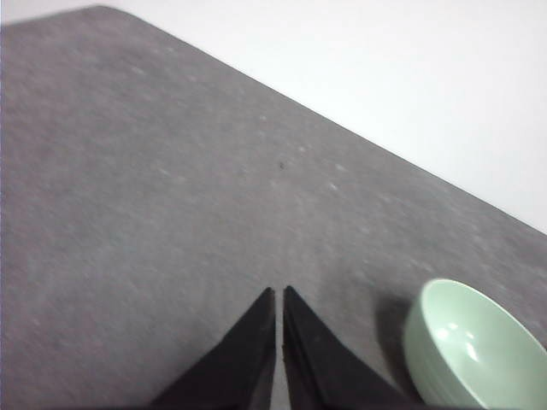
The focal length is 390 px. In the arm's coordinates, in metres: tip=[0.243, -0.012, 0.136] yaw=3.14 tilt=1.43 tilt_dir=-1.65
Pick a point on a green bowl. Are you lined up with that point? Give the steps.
Green bowl: at (472, 350)
Spot straight below the gripper: below the image
Error right in the image ≈ 0.237 m
Error up in the image ≈ 0.140 m
Image right, in the arm's axes = (cos(yaw), sin(yaw)) = (cos(3.14), sin(3.14)) = (-1.000, 0.002)
Image up, in the arm's axes = (-sin(yaw), cos(yaw)) = (-0.002, -1.000)
Move = error right × image right + error up × image up = 0.237 × (-1.000, 0.002) + 0.140 × (-0.002, -1.000) = (-0.237, -0.140) m
Target = tip + move = (0.243, -0.012) + (-0.237, -0.140) = (0.006, -0.152) m
Length of the move = √((-0.237)² + (-0.140)²) = 0.275 m
Lined up (within 0.02 m)? 0.275 ≥ 0.02, so no
